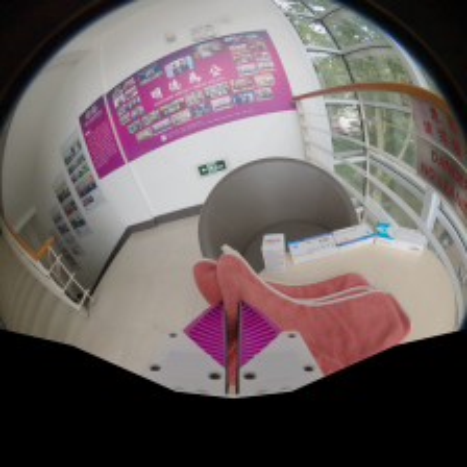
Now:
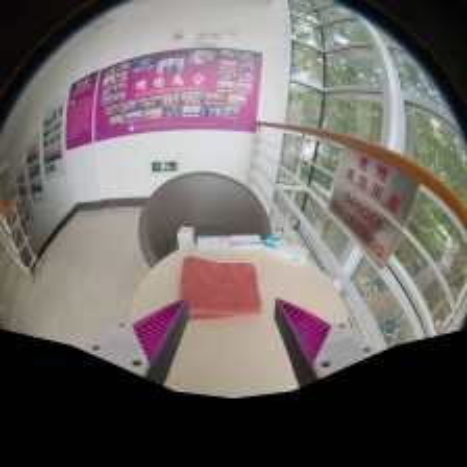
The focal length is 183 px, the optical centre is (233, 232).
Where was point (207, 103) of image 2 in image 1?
[235, 91]
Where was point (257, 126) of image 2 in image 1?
[296, 101]
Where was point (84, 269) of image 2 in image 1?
[146, 294]
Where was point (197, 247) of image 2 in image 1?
[291, 260]
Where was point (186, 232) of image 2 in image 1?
[275, 243]
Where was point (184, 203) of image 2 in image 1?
[248, 200]
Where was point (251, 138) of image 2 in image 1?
[295, 115]
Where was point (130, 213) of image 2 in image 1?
[187, 224]
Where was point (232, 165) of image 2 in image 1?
[284, 149]
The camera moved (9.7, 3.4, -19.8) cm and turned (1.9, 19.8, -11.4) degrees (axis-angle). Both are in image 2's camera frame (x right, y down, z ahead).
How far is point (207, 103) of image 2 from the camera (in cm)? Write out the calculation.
In image 1: (235, 91)
Lens distortion: too large to triangulate
Estimated depth ≈ 176.4 cm
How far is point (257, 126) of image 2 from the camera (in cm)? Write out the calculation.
In image 1: (296, 101)
Lens distortion: too large to triangulate
Estimated depth ≈ 193.7 cm
